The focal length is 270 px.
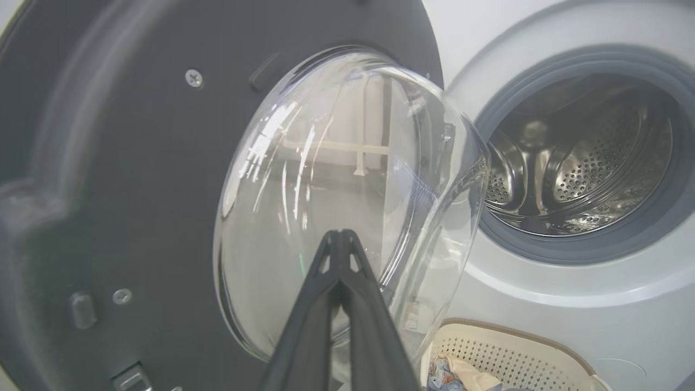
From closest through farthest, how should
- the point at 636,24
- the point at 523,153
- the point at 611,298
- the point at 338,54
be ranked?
the point at 338,54 → the point at 636,24 → the point at 611,298 → the point at 523,153

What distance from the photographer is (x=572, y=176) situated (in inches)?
25.30

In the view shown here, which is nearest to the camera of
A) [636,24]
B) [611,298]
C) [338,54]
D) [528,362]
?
[338,54]

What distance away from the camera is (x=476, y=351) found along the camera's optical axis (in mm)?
546

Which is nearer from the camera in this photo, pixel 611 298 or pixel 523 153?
pixel 611 298

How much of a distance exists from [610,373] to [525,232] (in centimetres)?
32.0

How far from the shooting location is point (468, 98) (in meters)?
0.401

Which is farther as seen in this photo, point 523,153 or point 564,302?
point 523,153

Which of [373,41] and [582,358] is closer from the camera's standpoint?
[373,41]

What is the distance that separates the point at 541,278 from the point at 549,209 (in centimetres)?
31.8

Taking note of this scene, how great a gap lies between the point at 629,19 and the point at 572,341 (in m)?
0.522

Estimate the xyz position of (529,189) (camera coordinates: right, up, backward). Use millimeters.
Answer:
(491, 4, -708)

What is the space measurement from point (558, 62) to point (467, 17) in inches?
5.24

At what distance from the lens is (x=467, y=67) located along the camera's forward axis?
37.3 centimetres

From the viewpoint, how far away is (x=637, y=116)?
0.524 metres

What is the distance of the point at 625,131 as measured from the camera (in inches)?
21.66

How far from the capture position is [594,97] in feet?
1.753

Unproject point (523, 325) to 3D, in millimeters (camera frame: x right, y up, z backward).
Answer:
(343, -256, -506)

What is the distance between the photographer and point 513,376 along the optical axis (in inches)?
20.91

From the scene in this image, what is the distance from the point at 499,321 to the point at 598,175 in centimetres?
42.4

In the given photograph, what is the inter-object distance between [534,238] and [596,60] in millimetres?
287

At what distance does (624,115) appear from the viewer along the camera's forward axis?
53.6cm

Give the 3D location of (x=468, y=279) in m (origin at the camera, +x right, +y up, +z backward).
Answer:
(0.237, -0.170, -0.512)
